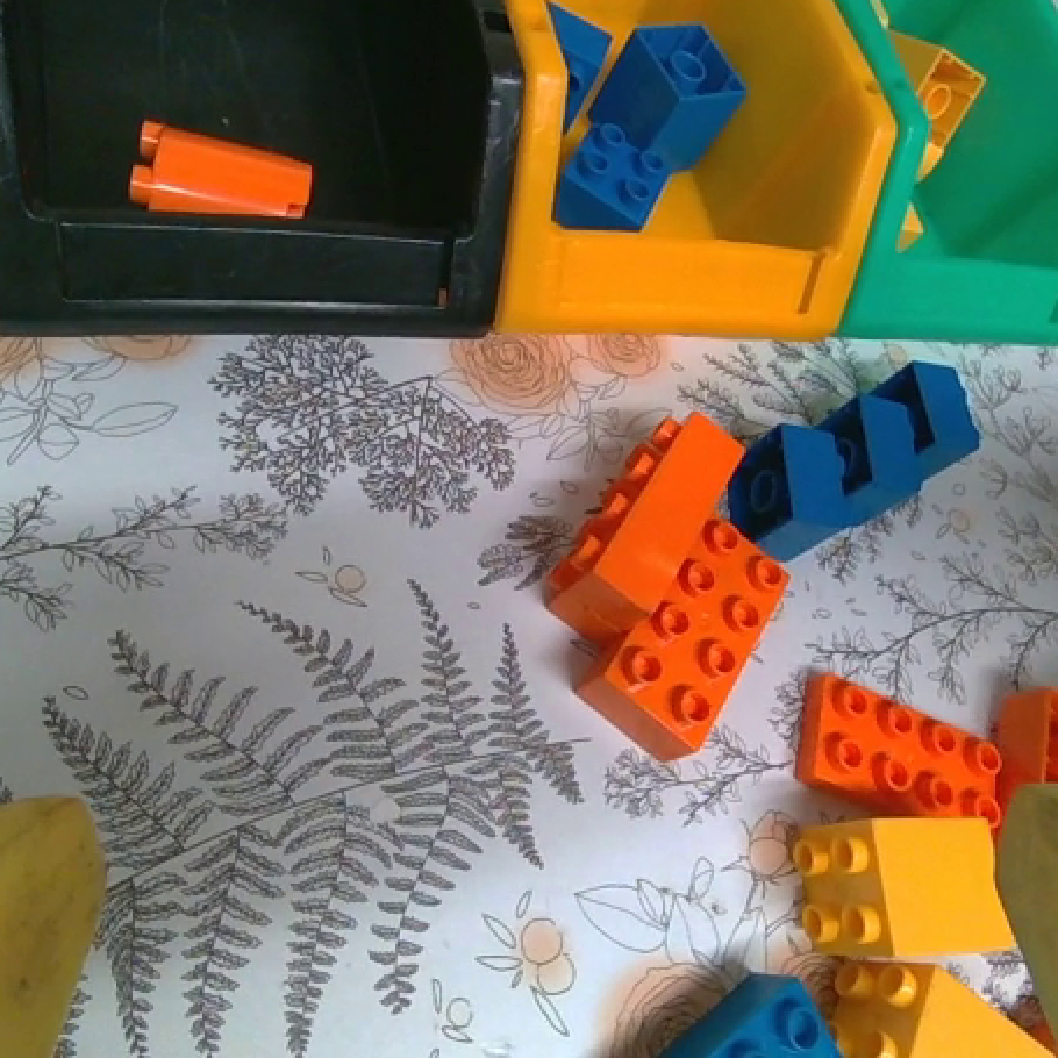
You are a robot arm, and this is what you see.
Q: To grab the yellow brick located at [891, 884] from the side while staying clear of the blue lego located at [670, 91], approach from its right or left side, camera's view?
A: Right.
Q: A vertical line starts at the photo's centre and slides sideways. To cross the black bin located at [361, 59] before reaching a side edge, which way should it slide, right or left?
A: Left.
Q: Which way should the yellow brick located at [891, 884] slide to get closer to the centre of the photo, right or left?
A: Left.
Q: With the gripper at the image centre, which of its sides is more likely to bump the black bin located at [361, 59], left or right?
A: Left.
